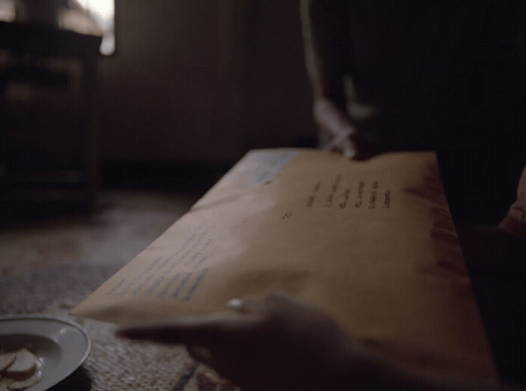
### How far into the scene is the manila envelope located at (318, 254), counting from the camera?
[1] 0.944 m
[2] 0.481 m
2

